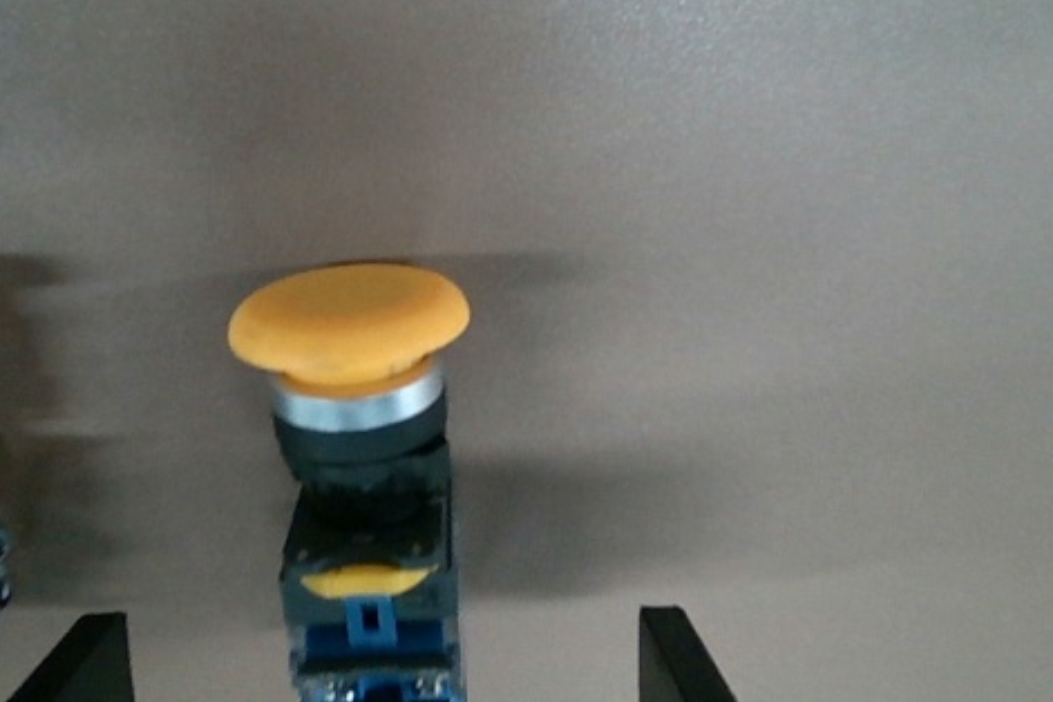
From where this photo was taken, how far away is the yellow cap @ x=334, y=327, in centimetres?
13.5cm
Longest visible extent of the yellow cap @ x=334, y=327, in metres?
0.039m
